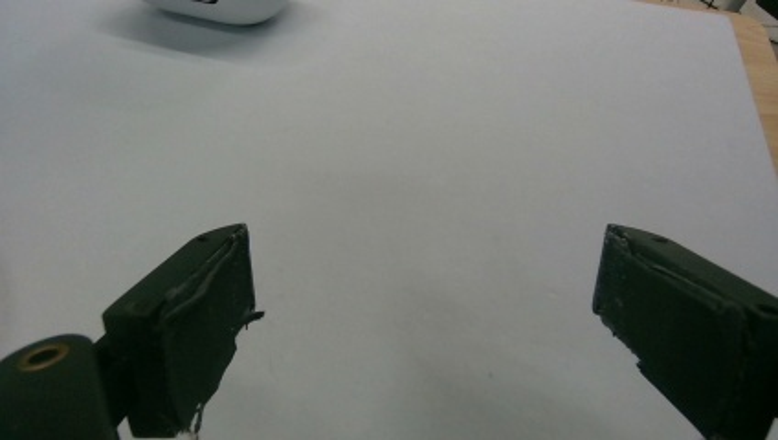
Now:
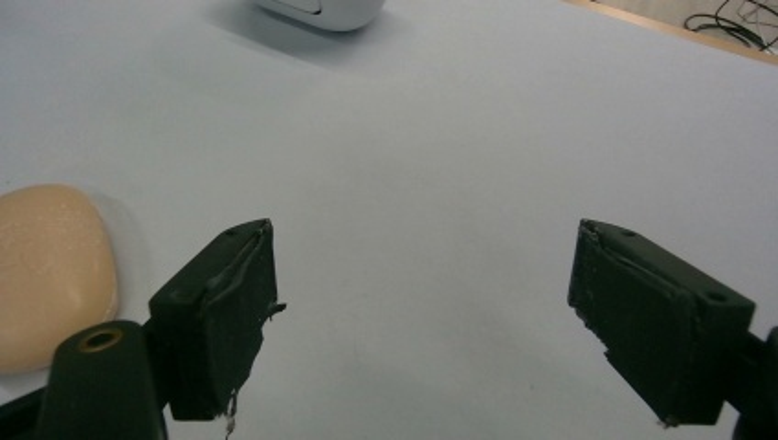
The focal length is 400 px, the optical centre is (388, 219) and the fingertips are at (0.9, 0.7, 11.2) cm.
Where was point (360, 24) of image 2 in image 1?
[268, 15]
